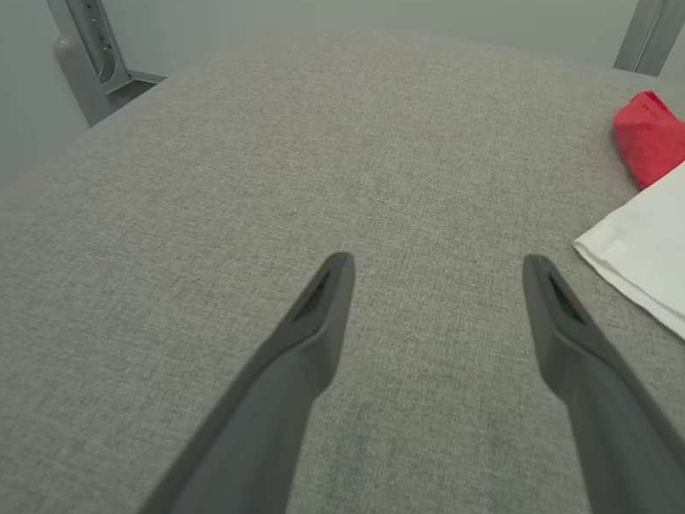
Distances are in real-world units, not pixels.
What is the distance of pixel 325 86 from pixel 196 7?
66.5 centimetres

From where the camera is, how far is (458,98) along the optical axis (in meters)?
0.281

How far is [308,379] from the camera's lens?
8.1 centimetres

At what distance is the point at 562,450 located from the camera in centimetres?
13.1

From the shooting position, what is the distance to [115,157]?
262mm

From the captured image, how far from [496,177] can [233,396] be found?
0.188 m

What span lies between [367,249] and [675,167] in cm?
16.9

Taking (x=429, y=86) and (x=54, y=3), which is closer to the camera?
(x=429, y=86)

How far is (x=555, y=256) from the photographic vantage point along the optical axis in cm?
18.0

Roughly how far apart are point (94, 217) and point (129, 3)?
837 millimetres

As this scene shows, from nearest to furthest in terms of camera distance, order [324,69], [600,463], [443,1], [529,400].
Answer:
[600,463] < [529,400] < [324,69] < [443,1]

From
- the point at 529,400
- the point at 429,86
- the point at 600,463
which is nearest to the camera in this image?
the point at 600,463

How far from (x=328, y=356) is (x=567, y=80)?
322 mm

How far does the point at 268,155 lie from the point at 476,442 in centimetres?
18.1

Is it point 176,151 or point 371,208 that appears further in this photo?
point 176,151

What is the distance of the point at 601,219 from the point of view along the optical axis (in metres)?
0.192

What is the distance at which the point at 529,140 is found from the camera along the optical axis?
0.788 ft

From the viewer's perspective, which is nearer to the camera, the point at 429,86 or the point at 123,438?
the point at 123,438

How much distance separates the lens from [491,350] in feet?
0.509

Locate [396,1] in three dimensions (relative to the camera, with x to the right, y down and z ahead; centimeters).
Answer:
(8.5, -41.3, 66.2)

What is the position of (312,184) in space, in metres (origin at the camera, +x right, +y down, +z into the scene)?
(-0.014, -0.038, 0.224)

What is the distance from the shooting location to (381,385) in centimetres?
15.2

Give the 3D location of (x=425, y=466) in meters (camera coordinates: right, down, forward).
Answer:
(0.026, 0.067, 0.135)
